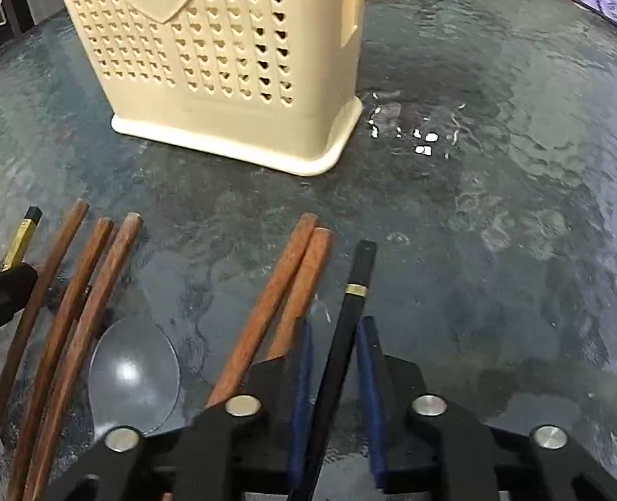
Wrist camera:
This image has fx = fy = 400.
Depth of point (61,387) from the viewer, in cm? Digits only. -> 11.9
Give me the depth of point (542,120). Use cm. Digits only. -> 19.7
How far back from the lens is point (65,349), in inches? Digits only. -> 5.2
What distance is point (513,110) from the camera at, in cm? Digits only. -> 20.1
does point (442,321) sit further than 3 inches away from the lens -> yes
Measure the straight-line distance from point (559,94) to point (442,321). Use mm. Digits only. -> 190
